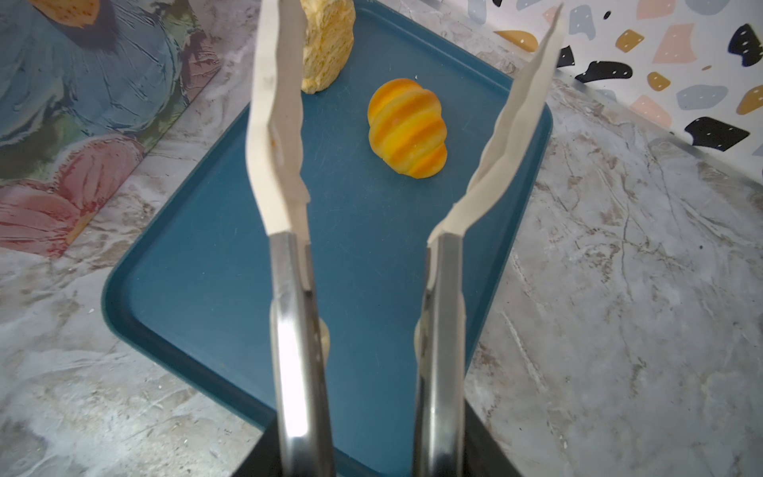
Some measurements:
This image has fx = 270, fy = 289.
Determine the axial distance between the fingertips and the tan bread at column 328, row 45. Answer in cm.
20.5

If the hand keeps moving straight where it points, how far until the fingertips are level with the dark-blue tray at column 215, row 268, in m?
0.120

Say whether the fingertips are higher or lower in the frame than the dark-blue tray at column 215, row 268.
Lower

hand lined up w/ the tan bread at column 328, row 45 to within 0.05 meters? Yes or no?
No

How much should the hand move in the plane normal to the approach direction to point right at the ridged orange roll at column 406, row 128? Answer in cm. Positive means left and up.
-2.8, +6.3

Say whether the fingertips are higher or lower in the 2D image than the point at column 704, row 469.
Higher

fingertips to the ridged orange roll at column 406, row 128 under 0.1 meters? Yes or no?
No

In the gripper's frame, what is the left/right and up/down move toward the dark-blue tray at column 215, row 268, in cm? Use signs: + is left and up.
+12.6, -3.1

